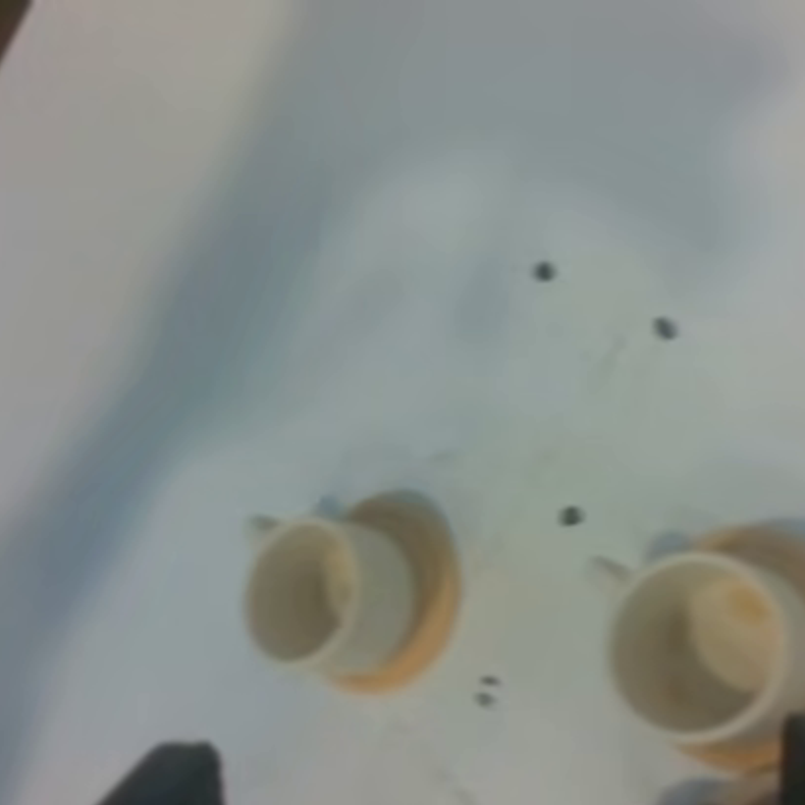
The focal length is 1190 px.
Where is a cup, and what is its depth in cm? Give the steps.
Position in the image: (330, 590)
Edge pixels: (246, 591), (414, 602)
Size in the image = √((414 - 246)² + (602 - 591)²) = 168 px
Physical size ≈ 6.2 cm
Distance = focal length · physical size / size in the image = 1190 · 6.2 / 168 = 43.9 cm
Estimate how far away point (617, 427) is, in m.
0.407
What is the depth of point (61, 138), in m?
0.621
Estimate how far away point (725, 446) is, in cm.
38.4
